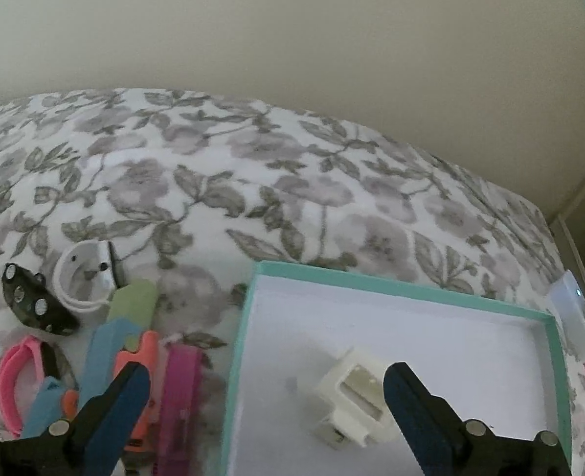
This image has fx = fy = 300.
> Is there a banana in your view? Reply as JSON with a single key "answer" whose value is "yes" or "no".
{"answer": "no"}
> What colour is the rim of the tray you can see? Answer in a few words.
Teal green
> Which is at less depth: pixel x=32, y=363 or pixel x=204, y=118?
Pixel x=32, y=363.
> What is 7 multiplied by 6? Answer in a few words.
42
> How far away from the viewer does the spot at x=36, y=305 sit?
Approx. 0.124 metres.
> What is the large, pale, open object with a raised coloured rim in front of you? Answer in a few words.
A tray
